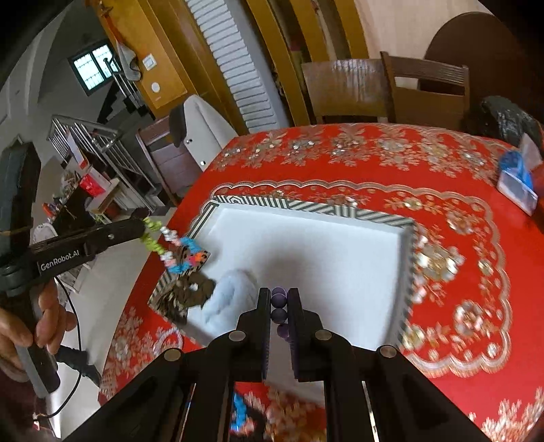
More than 50 cm between the camera and the point at (311,247)?
A: No B: Yes
A
Figure out the depth difference between the point at (253,97) and the closer point at (134,345)
A: 60.6 cm B: 630.0 cm C: 132.2 cm D: 288.6 cm
A
Guess how far the point at (176,361) is from the lens.
A: 2.8 cm B: 11.6 cm C: 5.7 cm
C
Between the point at (247,207) and the point at (139,132), which is further from where the shot was taken?
A: the point at (247,207) B: the point at (139,132)
B
I'd like the distance from the camera to the point at (302,220).
A: 15.7 cm B: 31.4 cm C: 62.8 cm D: 125.6 cm
B
